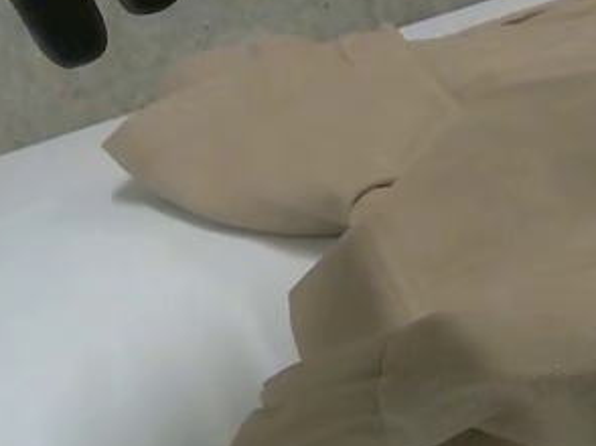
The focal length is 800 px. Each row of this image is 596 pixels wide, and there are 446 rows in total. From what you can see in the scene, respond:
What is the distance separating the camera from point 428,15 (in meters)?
0.741

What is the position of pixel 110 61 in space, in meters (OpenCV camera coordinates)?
(-0.157, -0.136, 0.689)

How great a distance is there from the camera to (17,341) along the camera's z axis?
36.4 cm

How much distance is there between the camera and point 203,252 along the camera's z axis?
15.65 inches

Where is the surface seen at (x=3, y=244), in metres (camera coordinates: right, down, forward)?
(-0.172, 0.012, 0.485)

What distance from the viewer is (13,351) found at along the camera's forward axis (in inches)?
14.06

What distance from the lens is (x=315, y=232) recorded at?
373 millimetres

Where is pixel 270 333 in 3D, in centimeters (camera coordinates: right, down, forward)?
(-1.0, 4.3, 31.3)

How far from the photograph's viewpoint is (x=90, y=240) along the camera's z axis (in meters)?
0.453

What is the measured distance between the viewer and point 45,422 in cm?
29.8

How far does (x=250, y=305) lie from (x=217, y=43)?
417 mm

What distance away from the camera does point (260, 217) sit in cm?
39.3

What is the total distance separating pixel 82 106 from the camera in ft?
2.283

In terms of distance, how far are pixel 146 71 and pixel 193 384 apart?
17.93 inches
